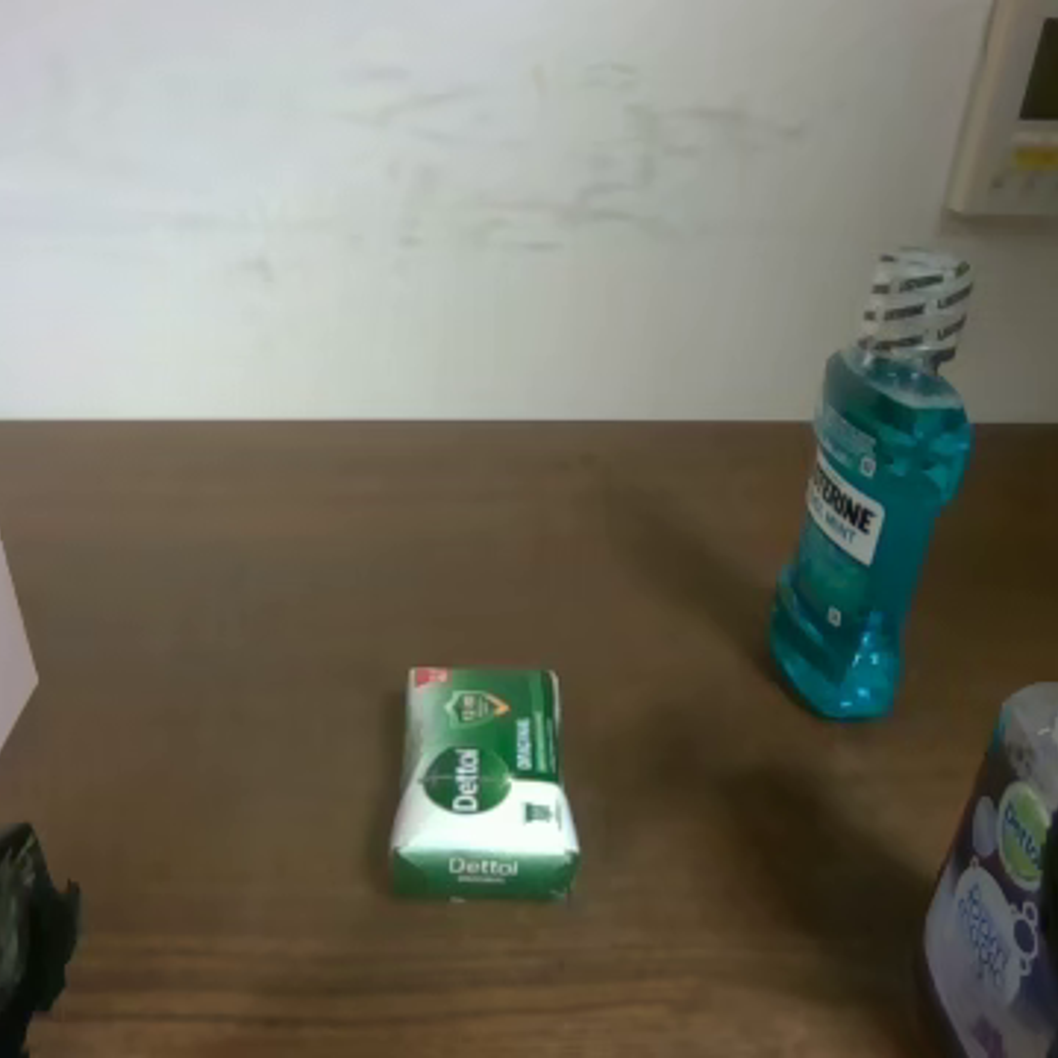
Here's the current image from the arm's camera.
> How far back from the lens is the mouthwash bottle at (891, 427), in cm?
33 centimetres.
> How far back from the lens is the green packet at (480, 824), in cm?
29 centimetres.
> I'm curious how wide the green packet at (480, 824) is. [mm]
49 millimetres.
